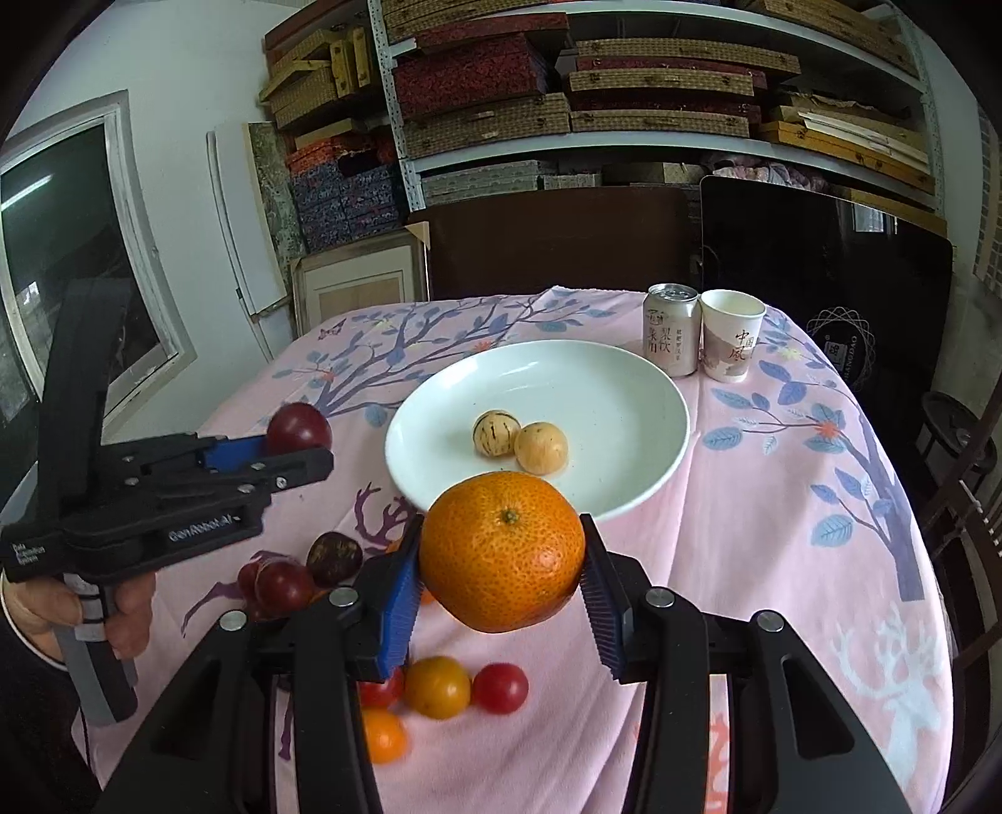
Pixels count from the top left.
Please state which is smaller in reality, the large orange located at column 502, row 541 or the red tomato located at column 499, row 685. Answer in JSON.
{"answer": "red tomato"}
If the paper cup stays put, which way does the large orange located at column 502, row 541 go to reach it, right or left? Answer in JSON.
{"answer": "right"}
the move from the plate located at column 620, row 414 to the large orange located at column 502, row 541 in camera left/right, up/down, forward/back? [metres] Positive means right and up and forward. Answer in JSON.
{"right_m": -0.108, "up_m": -0.039, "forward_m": -0.254}
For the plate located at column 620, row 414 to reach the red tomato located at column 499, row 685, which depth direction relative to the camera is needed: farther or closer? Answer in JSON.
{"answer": "closer"}
